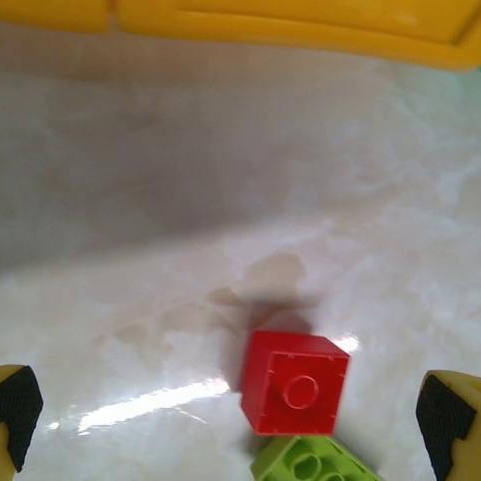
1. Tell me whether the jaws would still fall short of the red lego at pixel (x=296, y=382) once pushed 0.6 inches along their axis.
yes
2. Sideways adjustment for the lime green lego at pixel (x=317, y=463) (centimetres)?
3.7 centimetres to the right
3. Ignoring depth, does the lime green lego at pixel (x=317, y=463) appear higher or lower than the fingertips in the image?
lower
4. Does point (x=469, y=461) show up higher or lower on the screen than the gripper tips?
lower
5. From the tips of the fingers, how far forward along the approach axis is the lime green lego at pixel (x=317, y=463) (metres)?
about 0.035 metres
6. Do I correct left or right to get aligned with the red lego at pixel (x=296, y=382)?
right
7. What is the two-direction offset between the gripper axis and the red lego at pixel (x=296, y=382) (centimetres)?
2.5 centimetres to the right, 3.4 centimetres down
